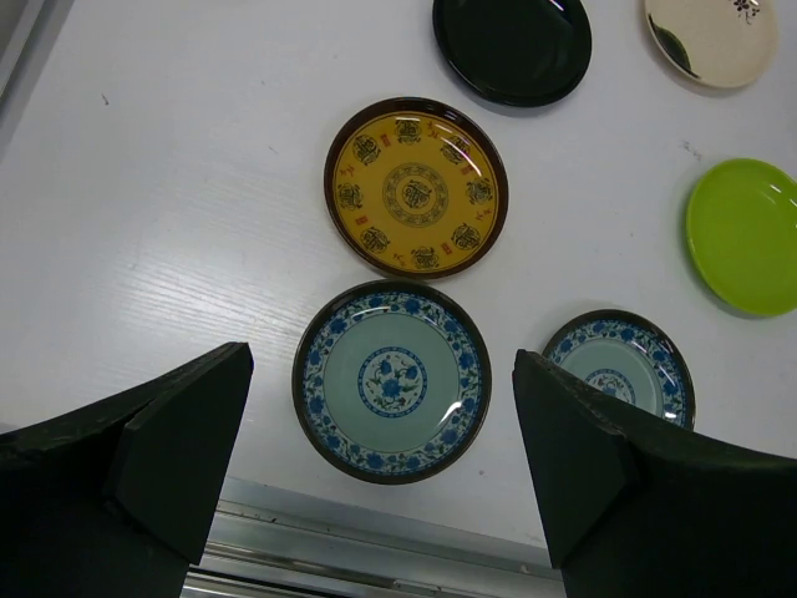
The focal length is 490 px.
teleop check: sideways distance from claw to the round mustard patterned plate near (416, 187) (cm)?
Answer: Right 1.9 centimeters
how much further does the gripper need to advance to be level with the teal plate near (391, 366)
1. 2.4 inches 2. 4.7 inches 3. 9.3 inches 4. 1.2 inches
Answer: 2
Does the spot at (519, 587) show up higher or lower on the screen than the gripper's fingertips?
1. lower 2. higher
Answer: 1
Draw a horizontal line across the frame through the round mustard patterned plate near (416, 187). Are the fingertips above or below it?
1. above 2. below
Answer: 2
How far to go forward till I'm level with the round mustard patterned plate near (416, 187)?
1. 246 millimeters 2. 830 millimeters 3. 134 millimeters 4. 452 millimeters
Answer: 1
